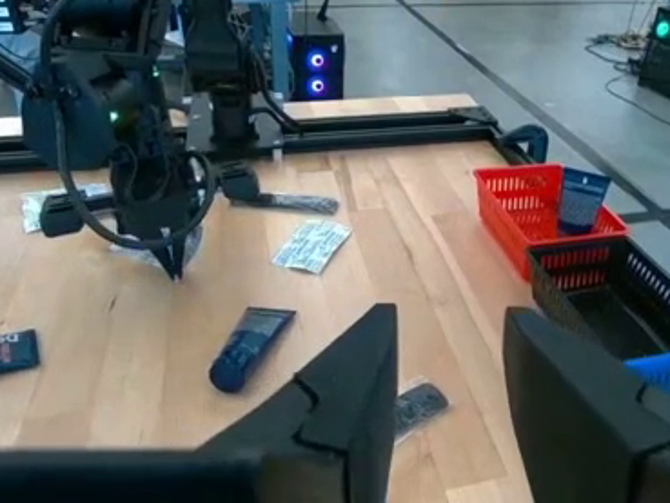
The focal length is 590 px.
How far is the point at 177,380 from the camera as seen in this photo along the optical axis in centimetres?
48.5

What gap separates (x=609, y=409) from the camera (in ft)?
0.216

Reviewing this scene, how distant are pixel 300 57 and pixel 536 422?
2685 millimetres

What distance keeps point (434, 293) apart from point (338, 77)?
2.301 meters

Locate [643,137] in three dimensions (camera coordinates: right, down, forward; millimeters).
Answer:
(1561, -578, 2798)

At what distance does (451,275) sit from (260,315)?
0.192 meters

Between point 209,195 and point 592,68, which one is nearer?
point 209,195

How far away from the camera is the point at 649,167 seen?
252.1cm

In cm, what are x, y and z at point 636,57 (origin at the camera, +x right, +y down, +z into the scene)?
(209.8, -135.3, 383.5)

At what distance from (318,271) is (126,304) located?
0.585ft

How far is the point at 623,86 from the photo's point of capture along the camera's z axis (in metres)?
3.387

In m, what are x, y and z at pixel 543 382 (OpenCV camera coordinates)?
(0.030, 0.019, 0.083)

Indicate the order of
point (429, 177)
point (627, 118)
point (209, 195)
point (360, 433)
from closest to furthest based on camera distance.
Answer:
point (360, 433) < point (209, 195) < point (429, 177) < point (627, 118)

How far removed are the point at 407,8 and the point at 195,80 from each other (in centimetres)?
458.3

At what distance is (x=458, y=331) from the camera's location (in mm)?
520

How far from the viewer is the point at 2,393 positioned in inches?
18.91

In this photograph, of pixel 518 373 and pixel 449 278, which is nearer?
pixel 518 373

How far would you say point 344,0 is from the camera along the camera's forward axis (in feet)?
16.565

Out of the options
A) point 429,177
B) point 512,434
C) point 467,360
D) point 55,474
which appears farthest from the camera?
point 429,177

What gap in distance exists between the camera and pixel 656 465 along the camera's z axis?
0.055m

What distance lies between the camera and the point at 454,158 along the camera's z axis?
799 mm

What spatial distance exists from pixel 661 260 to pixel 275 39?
154.8 centimetres

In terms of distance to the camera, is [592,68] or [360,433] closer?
[360,433]
